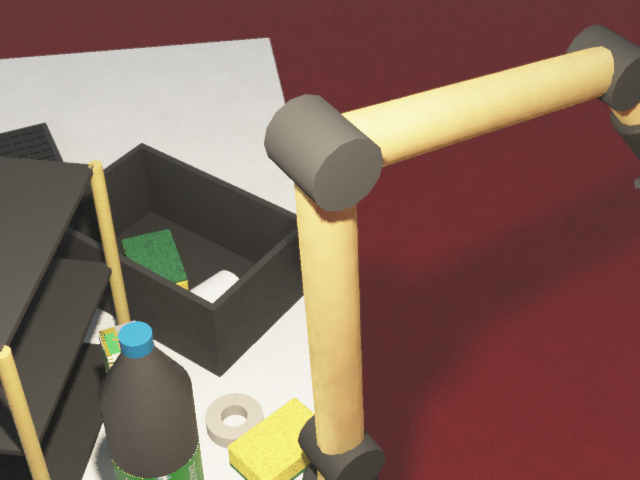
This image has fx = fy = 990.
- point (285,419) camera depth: 115 centimeters.
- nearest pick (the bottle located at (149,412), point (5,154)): The bottle located at (149,412).
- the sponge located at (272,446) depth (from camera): 112 centimeters.
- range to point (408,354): 222 centimeters.
